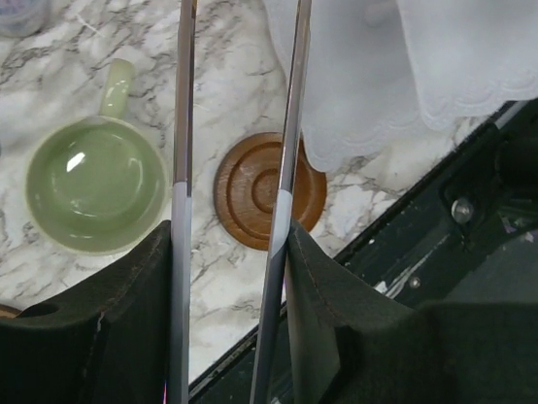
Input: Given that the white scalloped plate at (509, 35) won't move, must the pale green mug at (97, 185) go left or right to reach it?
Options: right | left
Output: right
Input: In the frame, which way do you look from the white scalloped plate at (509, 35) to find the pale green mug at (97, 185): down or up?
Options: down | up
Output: down
